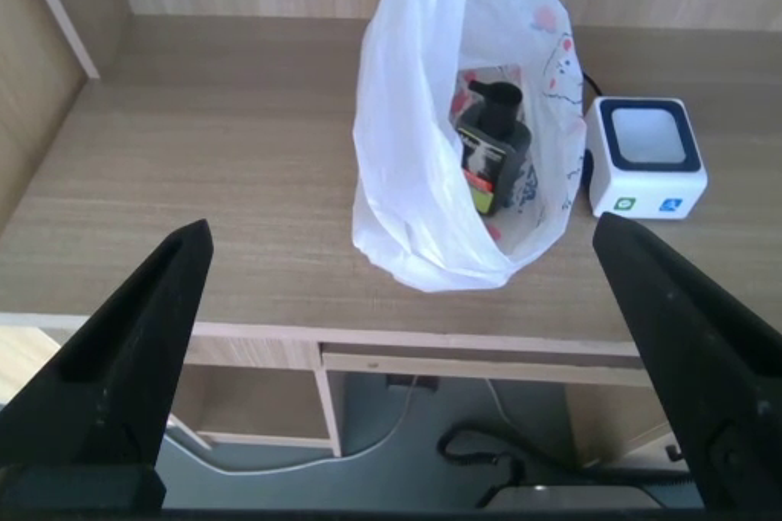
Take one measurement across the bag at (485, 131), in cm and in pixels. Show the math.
Physical span ≈ 21.0 cm
Edge pixels: (353, 131), (584, 131)
Span in the image = 584 - 353 = 231 px
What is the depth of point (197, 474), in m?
0.987
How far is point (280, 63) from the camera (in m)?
0.624
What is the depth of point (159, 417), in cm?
10.0
